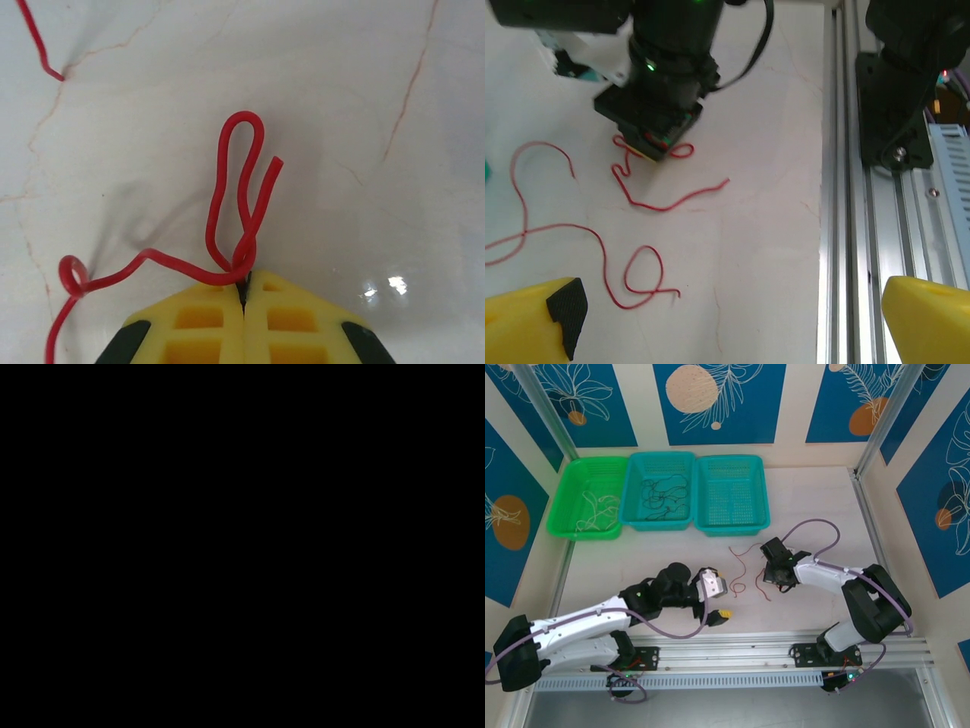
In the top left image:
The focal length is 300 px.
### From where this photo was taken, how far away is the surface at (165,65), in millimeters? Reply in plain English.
That's 92 millimeters.

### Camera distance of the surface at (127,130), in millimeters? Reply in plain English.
Roughly 95 millimeters.

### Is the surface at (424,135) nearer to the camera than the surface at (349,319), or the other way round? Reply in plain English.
Pretty sure it's the surface at (349,319).

